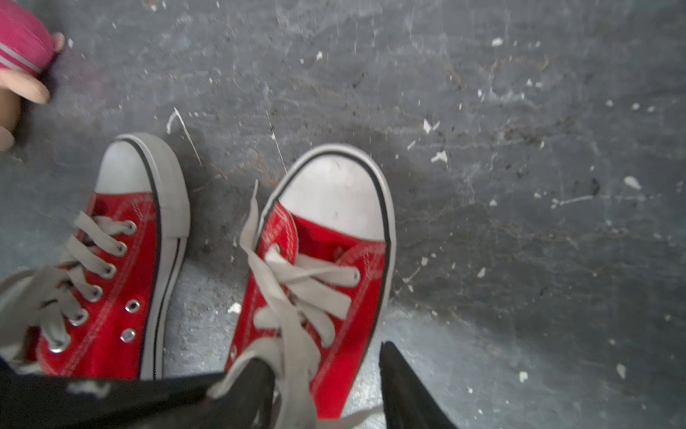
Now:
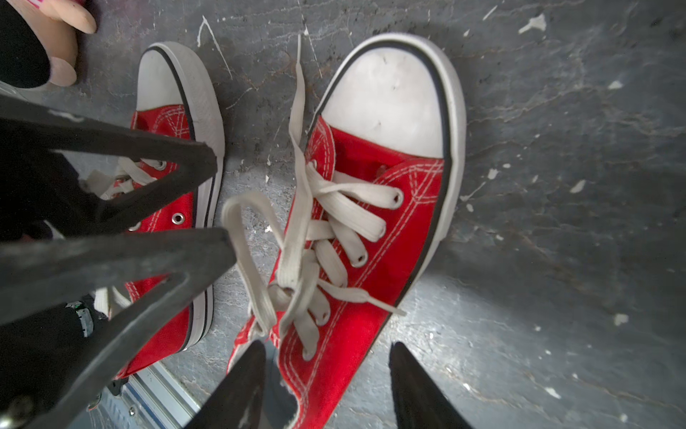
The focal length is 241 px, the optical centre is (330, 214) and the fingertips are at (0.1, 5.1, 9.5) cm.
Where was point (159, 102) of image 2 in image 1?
[126, 189]
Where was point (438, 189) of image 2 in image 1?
[383, 266]
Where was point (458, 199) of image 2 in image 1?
[399, 278]
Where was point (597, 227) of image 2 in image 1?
[498, 303]
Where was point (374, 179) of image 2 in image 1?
[336, 261]
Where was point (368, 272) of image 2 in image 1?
[336, 350]
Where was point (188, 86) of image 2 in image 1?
[158, 175]
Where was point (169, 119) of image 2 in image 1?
[135, 206]
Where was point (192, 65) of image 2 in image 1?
[164, 156]
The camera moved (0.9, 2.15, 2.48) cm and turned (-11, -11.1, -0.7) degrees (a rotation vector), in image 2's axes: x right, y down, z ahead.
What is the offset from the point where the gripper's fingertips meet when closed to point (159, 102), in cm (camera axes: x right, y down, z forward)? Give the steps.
In image 1: (126, 189)
Lens distortion: small, but non-square pixels can throw off triangulation
Depth by eye ≈ 18.6 cm
Right of the camera ≈ -13.2 cm
Down from the camera ≈ -8.1 cm
Offset = (right, down, depth) − fingertips = (-13.2, -8.1, 18.6) − (0.1, 5.1, 9.5) = (-13.3, -13.2, 9.1) cm
Between the fingers? no
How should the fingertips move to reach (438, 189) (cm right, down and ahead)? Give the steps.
In image 1: (383, 266)
Lens distortion: small, but non-square pixels can throw off triangulation
Depth by eye ≈ 11.0 cm
Right of the camera = (x − centre x) × depth ÷ focal length = (438 − 330) × 11.0 ÷ 241 = 4.9 cm
Down from the camera = (y − centre y) × depth ÷ focal length = (189 − 214) × 11.0 ÷ 241 = -1.1 cm
Offset = (right, down, depth) − fingertips = (4.9, -1.1, 11.0) − (0.1, 5.1, 9.5) = (4.8, -6.2, 1.5) cm
Between the fingers? no
